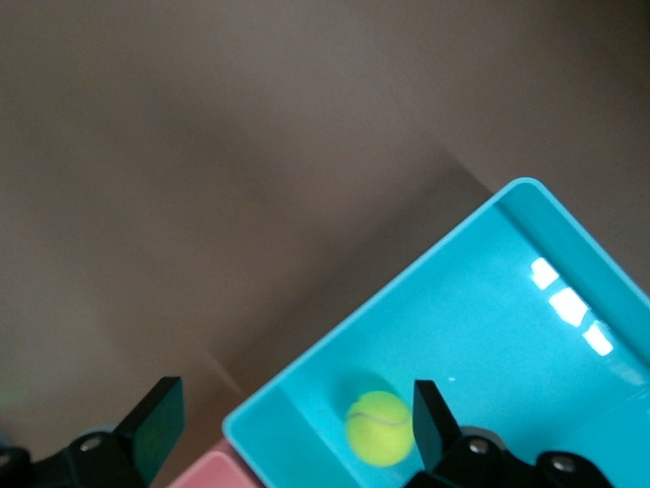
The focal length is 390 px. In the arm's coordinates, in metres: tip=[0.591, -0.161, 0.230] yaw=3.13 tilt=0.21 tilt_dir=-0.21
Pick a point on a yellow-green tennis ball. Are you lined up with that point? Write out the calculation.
Yellow-green tennis ball: pixel (378, 419)
Spot straight below the gripper: (361, 288)
Gap right in the image ~ 0.019 m
Gap up in the image ~ -0.109 m
Image right, in the arm's axes = (cos(yaw), sin(yaw)) = (cos(3.13), sin(3.13)) = (-1.000, 0.012)
Image up, in the arm's axes = (-sin(yaw), cos(yaw)) = (-0.012, -1.000)
Move = gap right * image right + gap up * image up = 0.019 * (-1.000, 0.012) + (-0.109) * (-0.012, -1.000) = (-0.018, 0.109) m
Goal = tip + move = (0.591, -0.161) + (-0.018, 0.109) = (0.573, -0.052) m
Distance to move = sqrt((-0.018)**2 + 0.109**2) = 0.110 m
Lined up (within 0.02 m)? 0.110 >= 0.02, so no
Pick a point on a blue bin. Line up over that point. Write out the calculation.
Blue bin: pixel (515, 314)
Spot straight below the gripper: (361, 288)
Gap right in the image ~ 0.142 m
Gap up in the image ~ -0.021 m
Image right, in the arm's axes = (cos(yaw), sin(yaw)) = (cos(3.13), sin(3.13)) = (-1.000, 0.012)
Image up, in the arm's axes = (-sin(yaw), cos(yaw)) = (-0.012, -1.000)
Move = gap right * image right + gap up * image up = 0.142 * (-1.000, 0.012) + (-0.021) * (-0.012, -1.000) = (-0.142, 0.023) m
Goal = tip + move = (0.591, -0.161) + (-0.142, 0.023) = (0.449, -0.138) m
Distance to move = sqrt((-0.142)**2 + 0.023**2) = 0.144 m
Lined up before the move (within 0.02 m)? 0.144 >= 0.02, so no
